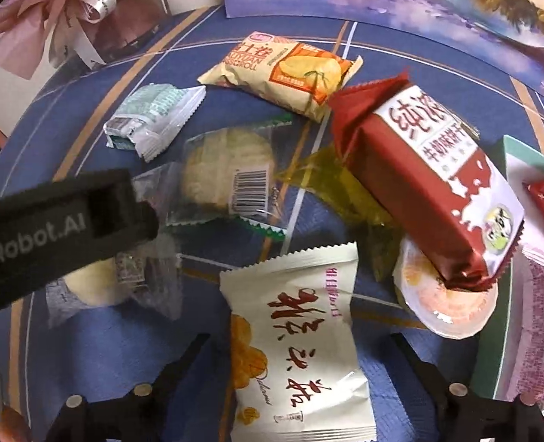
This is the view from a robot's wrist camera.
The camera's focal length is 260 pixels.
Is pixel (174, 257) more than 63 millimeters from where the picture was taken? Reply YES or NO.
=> YES
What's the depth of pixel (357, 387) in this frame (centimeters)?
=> approx. 8.7 centimeters
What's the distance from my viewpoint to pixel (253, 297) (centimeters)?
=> approx. 10.6 centimeters
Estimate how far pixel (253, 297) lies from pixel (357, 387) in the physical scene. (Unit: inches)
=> approx. 2.3 inches
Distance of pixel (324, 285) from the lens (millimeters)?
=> approx. 103 millimeters
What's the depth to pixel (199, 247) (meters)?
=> approx. 0.138 meters
